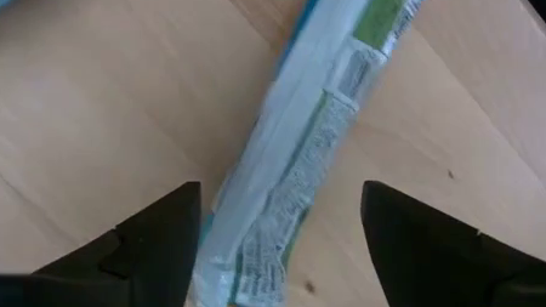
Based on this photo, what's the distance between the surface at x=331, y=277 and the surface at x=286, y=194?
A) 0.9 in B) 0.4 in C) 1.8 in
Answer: C
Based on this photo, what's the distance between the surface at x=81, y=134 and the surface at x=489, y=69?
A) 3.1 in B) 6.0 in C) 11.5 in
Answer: B
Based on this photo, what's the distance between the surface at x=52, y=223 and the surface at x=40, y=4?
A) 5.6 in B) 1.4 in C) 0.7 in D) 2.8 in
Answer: D
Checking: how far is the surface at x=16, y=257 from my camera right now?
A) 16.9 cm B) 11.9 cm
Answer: B
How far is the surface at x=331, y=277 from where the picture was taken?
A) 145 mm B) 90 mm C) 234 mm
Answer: A
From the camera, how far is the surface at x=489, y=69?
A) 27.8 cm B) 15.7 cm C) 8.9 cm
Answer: B
